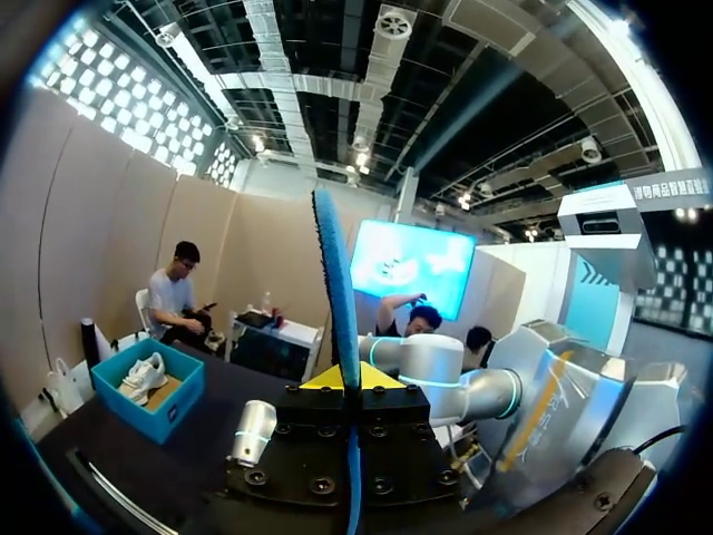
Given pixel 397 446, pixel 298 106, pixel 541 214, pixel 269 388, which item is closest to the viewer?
pixel 397 446

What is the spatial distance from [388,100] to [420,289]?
4299mm

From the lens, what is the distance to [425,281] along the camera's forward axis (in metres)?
1.763

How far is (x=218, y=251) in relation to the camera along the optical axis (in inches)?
96.98

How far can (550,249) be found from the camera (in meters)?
2.280

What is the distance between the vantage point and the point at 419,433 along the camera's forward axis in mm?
67

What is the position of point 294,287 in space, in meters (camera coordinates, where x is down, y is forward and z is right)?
(0.149, 2.415, -0.627)

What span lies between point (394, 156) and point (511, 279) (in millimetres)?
5174

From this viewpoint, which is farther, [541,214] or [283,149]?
[283,149]

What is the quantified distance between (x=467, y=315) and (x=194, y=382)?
2.320 m

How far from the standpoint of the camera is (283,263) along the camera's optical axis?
7.975 ft

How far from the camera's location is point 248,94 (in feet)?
12.813

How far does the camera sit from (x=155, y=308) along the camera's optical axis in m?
1.191

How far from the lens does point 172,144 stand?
3.614 meters

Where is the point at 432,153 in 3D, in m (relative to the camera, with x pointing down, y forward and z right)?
(-2.735, 4.694, 1.791)

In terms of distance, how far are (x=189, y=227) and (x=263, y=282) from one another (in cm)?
107.9

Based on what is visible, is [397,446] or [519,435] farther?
[519,435]
